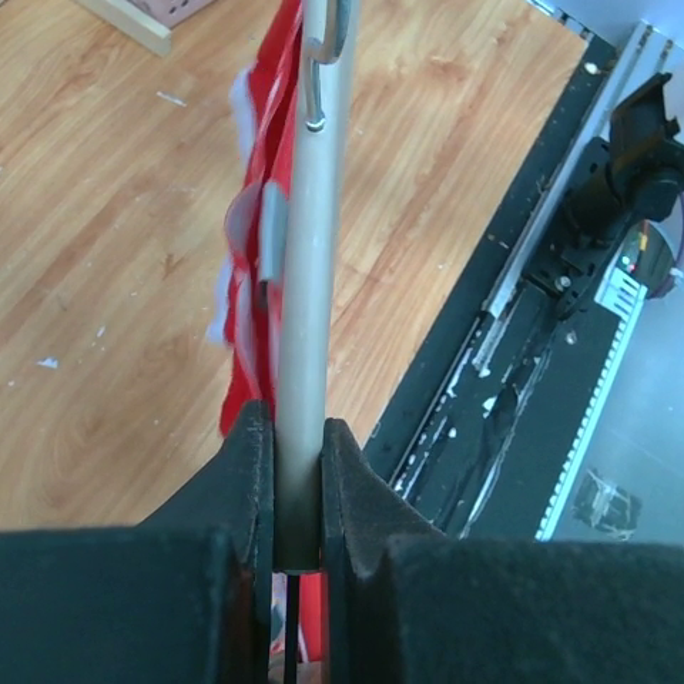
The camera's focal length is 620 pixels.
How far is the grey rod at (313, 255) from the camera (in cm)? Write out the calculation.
Physical size ~ 10.7 cm
Edge pixels: (290, 571), (327, 64)
Size in the image = sqrt((327 - 290)**2 + (571 - 64)**2) = 508 px
Depth = focal length * physical size / size in the image = 620 * 10.7 / 508 = 13.1 cm
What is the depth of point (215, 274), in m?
0.488
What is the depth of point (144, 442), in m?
0.434
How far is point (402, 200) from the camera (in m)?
0.555
